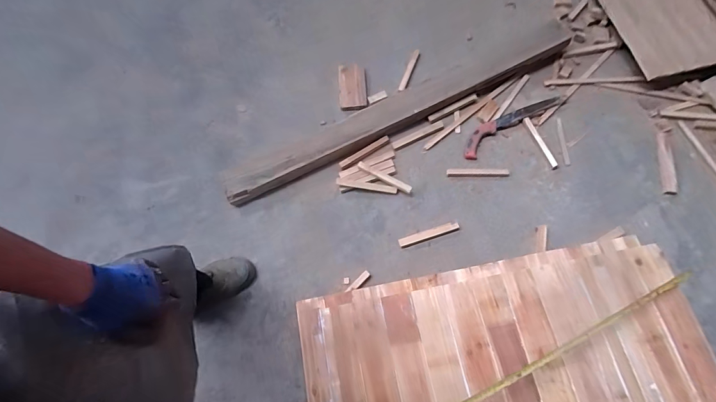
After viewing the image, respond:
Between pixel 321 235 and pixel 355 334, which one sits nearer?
pixel 355 334

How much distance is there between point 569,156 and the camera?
1.12 meters

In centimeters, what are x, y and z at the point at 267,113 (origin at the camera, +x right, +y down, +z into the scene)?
(-30.7, -29.6, 121.4)

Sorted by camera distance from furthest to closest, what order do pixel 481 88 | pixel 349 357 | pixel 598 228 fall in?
pixel 481 88
pixel 598 228
pixel 349 357

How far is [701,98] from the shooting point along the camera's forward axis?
1.18 metres

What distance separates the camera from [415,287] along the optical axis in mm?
891

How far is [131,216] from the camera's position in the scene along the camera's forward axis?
111.5 cm

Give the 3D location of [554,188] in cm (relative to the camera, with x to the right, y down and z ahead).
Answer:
(59.8, -3.8, 109.0)

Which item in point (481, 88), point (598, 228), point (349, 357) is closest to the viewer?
point (349, 357)

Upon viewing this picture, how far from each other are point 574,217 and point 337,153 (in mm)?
728

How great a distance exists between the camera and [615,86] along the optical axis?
3.953ft

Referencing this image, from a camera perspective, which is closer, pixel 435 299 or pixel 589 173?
pixel 435 299

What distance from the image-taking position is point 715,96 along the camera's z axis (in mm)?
1169

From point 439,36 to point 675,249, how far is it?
986 mm

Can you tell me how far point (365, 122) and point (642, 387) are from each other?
959mm

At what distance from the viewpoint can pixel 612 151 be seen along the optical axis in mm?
1127

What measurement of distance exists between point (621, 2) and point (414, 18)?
2.485 ft

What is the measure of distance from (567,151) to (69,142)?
1624 millimetres

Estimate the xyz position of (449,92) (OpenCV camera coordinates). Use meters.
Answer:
(0.294, -0.347, 1.148)

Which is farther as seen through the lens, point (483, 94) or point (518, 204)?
point (483, 94)

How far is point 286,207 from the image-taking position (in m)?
1.08

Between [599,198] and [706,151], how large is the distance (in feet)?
1.31

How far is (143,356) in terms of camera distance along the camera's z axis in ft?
1.80
